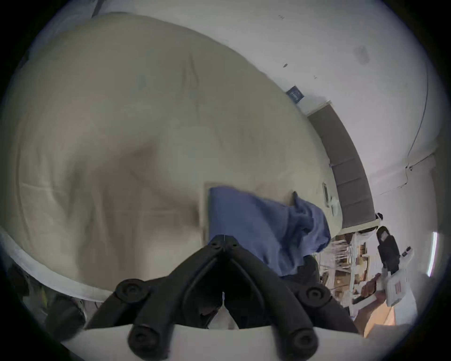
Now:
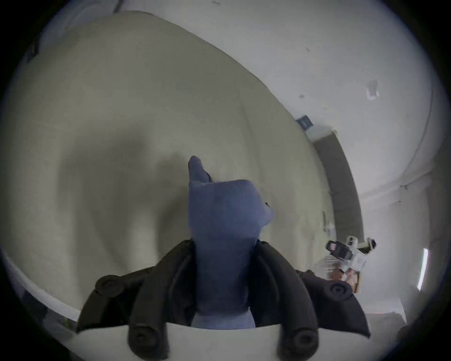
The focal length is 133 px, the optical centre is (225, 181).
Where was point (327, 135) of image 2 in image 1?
[321, 107]
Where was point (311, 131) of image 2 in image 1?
[303, 103]
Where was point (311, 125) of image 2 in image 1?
[302, 96]
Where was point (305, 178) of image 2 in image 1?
[294, 135]
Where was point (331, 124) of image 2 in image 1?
[324, 95]
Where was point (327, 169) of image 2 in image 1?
[325, 141]
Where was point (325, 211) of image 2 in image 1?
[326, 184]
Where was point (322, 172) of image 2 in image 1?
[319, 143]
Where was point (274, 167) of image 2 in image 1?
[234, 100]
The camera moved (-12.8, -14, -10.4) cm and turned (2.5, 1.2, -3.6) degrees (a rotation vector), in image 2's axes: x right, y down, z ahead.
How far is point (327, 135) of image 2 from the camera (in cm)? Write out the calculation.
Match in image 1: (321, 107)
Lens distortion: too large to triangulate
Estimated depth ~ 115.2 cm
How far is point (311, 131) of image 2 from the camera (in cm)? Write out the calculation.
Match in image 1: (303, 103)
Lens distortion: too large to triangulate
Estimated depth ~ 122.6 cm
